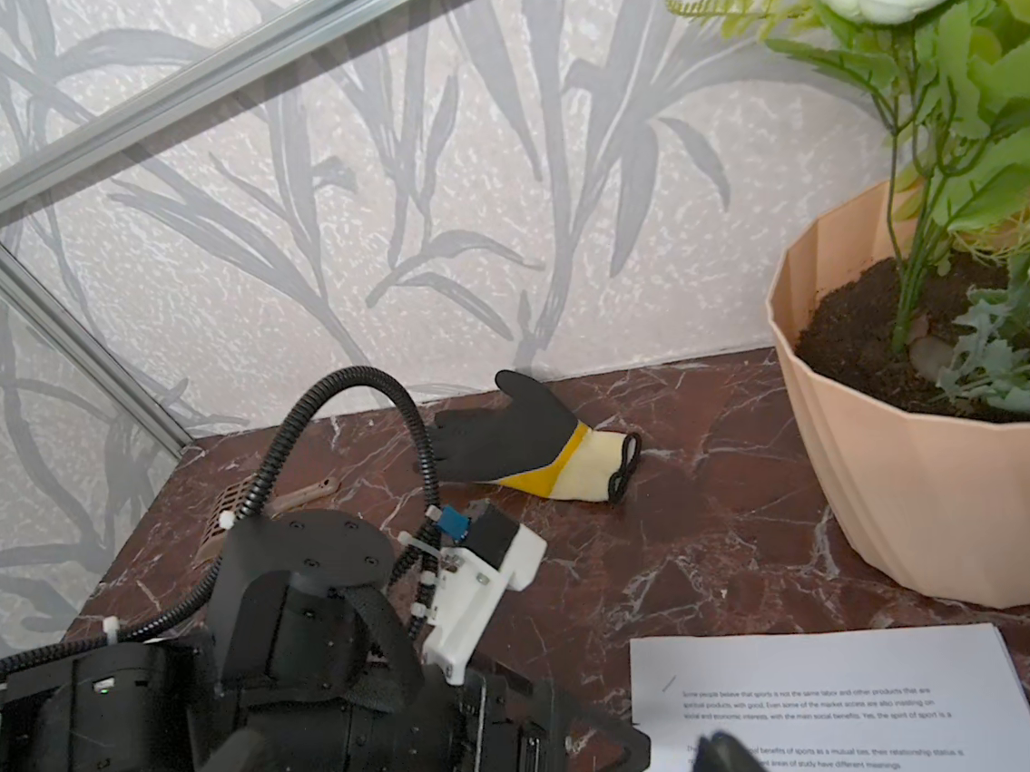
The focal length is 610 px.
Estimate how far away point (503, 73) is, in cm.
50.7
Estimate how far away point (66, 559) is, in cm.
83.0
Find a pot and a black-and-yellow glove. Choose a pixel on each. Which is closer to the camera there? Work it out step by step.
Pot: pixel (984, 511), depth ≈ 28.9 cm
Black-and-yellow glove: pixel (524, 446), depth ≈ 58.4 cm
Comparison: 28.9 < 58.4
Answer: pot
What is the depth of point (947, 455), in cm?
27.0
